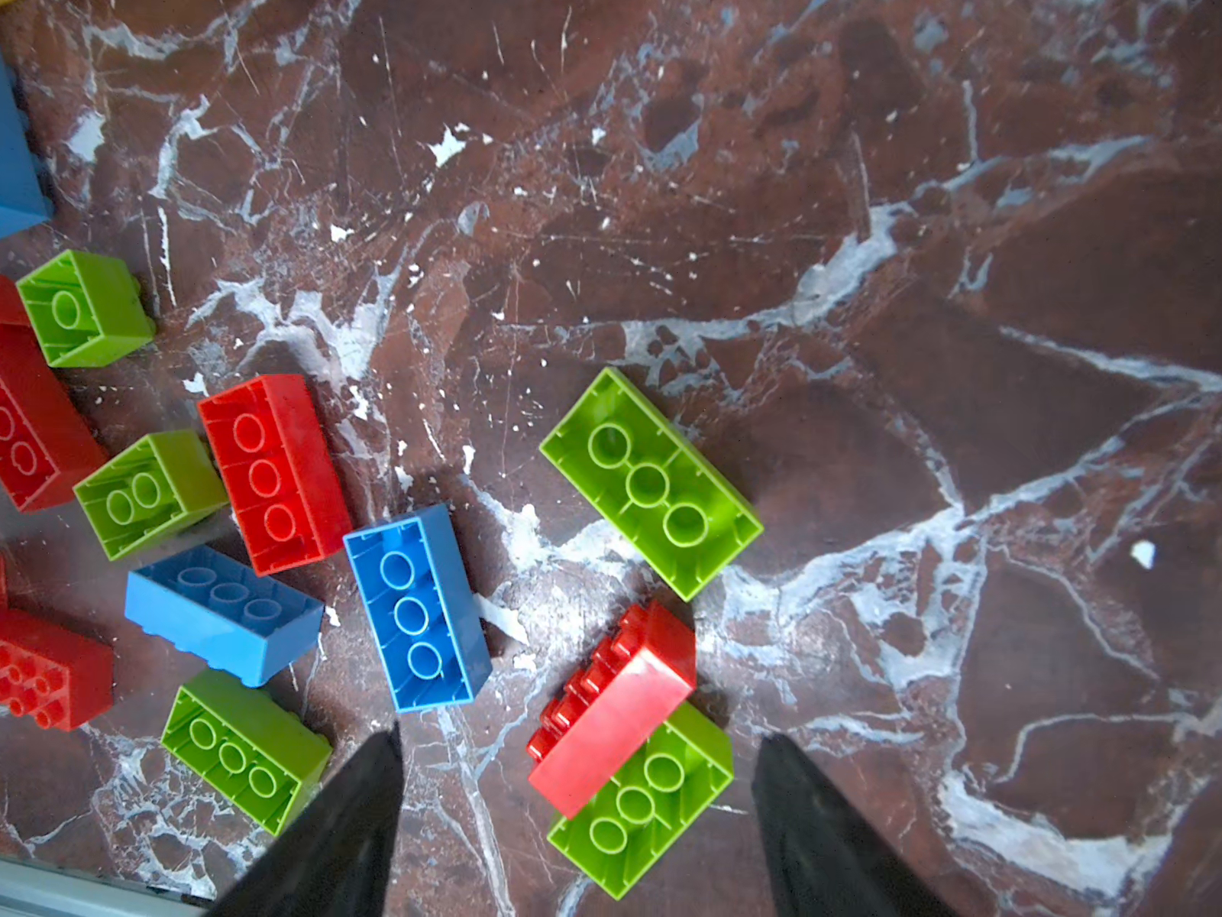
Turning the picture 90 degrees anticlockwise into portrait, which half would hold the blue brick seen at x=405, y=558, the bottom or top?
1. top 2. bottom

2

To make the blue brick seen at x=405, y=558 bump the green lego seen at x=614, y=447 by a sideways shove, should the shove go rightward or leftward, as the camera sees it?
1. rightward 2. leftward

1

